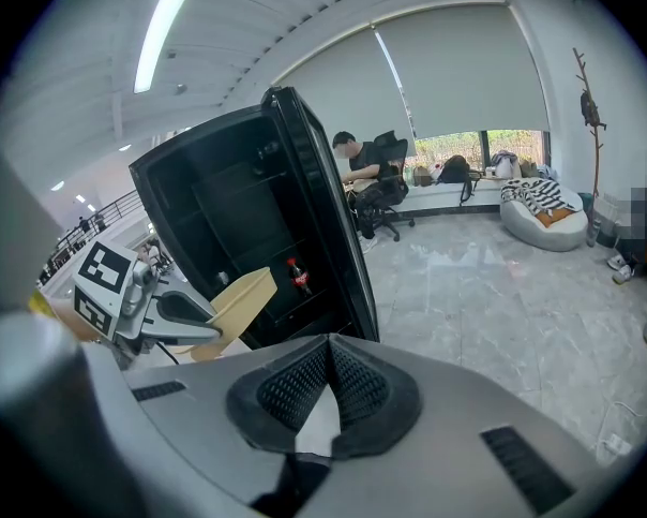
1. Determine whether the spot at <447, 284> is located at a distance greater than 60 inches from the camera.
no
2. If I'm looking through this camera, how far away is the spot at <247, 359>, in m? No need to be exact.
0.07
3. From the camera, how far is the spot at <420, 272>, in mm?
1080
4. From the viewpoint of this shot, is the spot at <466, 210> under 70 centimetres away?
no
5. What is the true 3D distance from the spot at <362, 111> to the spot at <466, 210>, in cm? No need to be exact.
179
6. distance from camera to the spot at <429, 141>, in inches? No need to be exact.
57
